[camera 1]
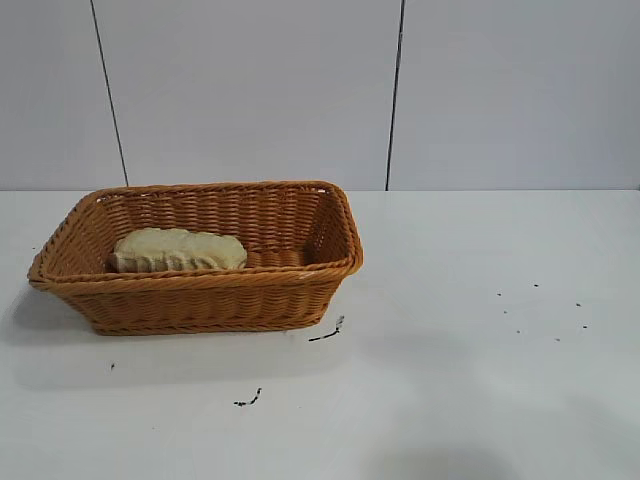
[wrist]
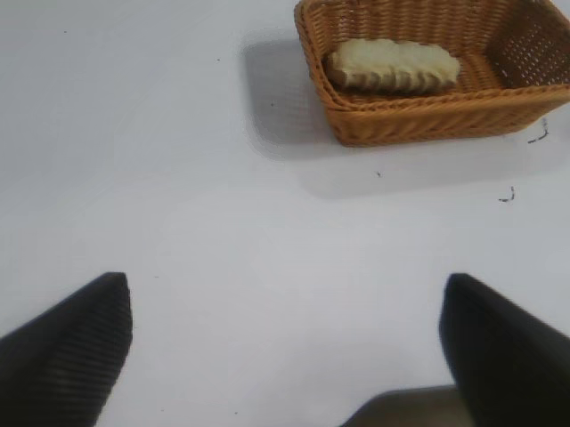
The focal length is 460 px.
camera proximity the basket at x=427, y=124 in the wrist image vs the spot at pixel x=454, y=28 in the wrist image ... basket at x=427, y=124 in the wrist image
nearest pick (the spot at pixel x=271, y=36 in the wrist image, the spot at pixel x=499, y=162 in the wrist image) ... spot at pixel x=499, y=162 in the wrist image
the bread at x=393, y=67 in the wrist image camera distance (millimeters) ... 443
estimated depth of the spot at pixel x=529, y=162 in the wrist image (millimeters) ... 437
